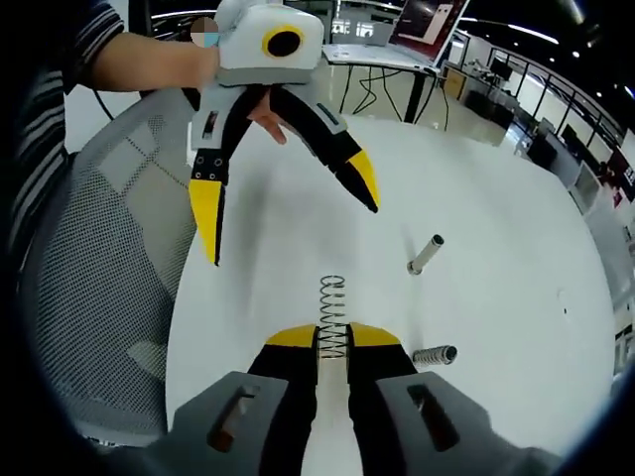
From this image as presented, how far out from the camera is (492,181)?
1.068 feet

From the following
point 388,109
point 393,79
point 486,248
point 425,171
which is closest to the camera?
point 486,248

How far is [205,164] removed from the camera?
10.6cm

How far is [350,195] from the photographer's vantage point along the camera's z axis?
0.883 feet

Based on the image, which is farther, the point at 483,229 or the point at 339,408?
the point at 483,229

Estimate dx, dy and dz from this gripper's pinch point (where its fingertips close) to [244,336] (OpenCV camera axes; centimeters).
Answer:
(-7.7, 3.0, 3.8)

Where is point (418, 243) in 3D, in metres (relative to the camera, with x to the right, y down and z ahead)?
(0.109, 0.010, 0.230)

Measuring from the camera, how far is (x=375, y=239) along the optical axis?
23.1 centimetres

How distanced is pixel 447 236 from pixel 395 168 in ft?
0.457

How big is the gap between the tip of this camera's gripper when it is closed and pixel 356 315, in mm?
62

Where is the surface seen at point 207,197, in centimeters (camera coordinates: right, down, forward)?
(-6.9, -2.2, 10.9)

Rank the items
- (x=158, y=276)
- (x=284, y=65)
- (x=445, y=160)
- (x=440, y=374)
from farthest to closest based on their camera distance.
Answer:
(x=445, y=160) > (x=158, y=276) > (x=440, y=374) > (x=284, y=65)

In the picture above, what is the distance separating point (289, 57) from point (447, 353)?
23.4 centimetres

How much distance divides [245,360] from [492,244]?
13.26 inches

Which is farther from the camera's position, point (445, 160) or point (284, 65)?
point (445, 160)

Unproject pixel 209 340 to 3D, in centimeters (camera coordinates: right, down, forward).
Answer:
(-10.8, 9.9, 15.7)

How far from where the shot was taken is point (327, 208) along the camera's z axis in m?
0.254

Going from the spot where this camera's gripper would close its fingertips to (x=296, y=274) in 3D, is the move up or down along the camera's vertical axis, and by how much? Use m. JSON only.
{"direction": "up", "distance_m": 0.023}

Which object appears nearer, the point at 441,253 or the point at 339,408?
the point at 339,408

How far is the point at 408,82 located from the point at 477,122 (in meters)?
1.554

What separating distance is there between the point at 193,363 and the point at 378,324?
0.180 metres

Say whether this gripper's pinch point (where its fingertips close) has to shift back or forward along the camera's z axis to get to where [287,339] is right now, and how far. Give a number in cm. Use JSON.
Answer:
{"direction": "back", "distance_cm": 3.5}

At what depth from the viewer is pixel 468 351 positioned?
154mm

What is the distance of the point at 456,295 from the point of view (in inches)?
7.57

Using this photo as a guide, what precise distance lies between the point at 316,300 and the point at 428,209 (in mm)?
193

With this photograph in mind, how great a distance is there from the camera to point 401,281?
20.2 cm

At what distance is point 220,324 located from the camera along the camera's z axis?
16.8cm
